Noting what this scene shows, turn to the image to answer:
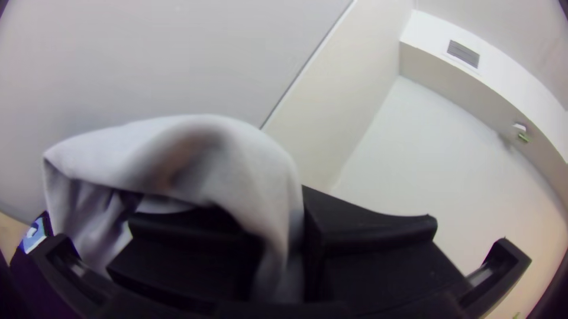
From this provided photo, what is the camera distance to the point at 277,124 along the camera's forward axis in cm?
59.5

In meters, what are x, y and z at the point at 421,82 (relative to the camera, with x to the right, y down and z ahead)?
(0.916, -0.356, 1.103)

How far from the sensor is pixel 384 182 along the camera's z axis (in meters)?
1.140

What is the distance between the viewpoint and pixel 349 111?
93.2 cm

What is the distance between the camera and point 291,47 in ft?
1.594

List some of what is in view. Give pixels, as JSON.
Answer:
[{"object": "white t-shirt", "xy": [195, 142]}]

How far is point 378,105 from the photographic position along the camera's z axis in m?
1.237

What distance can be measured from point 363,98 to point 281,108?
23.38 inches

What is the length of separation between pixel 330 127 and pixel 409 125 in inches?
26.45

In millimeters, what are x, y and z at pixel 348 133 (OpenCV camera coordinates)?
(347, -12, 1064)

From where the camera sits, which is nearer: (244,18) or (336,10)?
(244,18)

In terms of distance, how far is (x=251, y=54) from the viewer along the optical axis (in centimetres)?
41.2

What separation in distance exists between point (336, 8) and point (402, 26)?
730mm

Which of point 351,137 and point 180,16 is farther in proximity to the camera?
point 351,137

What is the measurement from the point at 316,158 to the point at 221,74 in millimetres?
630

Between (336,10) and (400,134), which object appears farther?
(400,134)

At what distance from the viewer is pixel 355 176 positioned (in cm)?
124.4

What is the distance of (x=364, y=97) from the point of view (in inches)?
38.48
